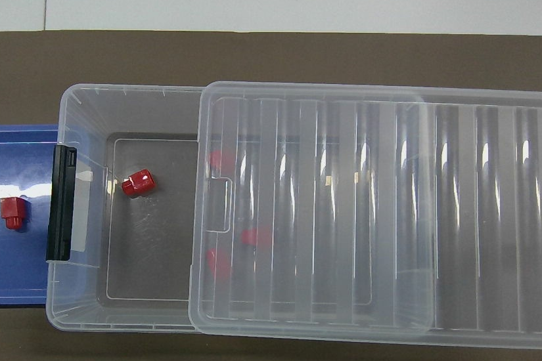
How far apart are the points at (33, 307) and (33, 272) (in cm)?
6.5
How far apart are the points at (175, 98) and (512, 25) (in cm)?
69.4
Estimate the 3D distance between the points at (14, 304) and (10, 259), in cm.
8.5
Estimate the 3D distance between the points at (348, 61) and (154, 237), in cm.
51.5
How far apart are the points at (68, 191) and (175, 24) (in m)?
0.43
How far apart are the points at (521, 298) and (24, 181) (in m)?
0.87
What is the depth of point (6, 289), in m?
0.84
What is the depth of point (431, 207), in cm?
68.2
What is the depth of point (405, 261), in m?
0.68
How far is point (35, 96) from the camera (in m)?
0.88
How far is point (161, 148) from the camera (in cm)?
87.6
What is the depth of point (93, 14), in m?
0.91
